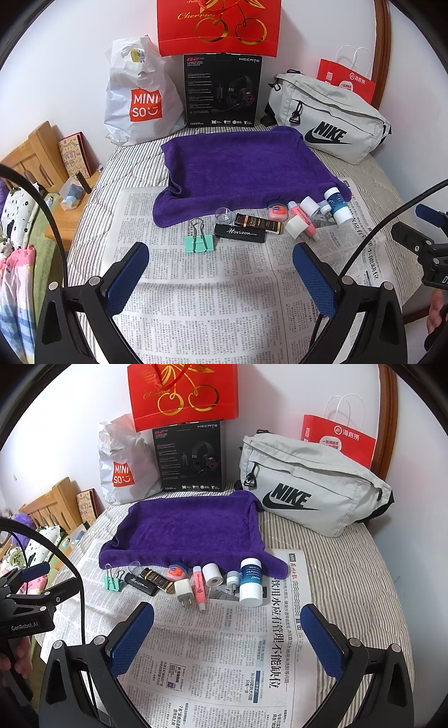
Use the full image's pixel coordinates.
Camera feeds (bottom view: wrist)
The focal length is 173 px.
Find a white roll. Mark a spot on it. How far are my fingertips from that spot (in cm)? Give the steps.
Where the fingertips would meet: pixel (229, 601), depth ≈ 12.9 cm
White roll: pixel (212, 574), depth ≈ 28.2 cm
Ahead = object depth - fingertip depth = 28.2 - 12.9 = 15.3 cm
Right of the fingertips ≈ -2.6 cm
Down from the fingertips ≈ -0.4 cm
Distance = √(ahead² + right² + down²) = √(15.3² + (-2.6)² + (-0.4)²) = 15.5 cm
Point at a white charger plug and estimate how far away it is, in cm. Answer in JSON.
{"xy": [184, 591], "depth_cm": 26.2}
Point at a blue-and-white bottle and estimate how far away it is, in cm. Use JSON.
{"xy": [250, 582], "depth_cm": 26.0}
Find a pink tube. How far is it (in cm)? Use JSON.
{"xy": [199, 588], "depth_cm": 28.1}
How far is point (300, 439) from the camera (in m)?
0.437
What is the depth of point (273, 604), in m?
0.268
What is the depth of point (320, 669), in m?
0.184
